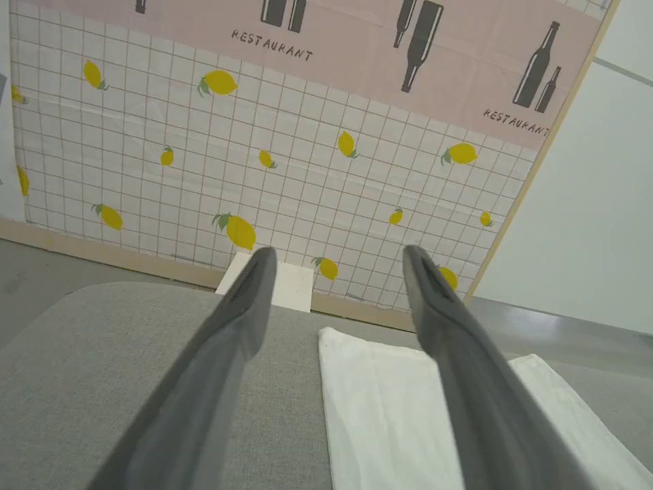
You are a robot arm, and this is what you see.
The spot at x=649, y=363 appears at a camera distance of 122.8 cm.
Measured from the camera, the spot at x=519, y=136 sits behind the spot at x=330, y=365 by 45.1 cm.
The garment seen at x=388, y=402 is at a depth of 32.8 cm.
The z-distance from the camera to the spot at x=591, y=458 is 32.7 cm.
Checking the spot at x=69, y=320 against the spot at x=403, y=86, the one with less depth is the spot at x=69, y=320.
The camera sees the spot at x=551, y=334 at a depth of 124.8 cm.
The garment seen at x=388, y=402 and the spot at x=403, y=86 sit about 67.8 cm from each other.
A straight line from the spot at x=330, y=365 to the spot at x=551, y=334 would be 124.3 cm long.
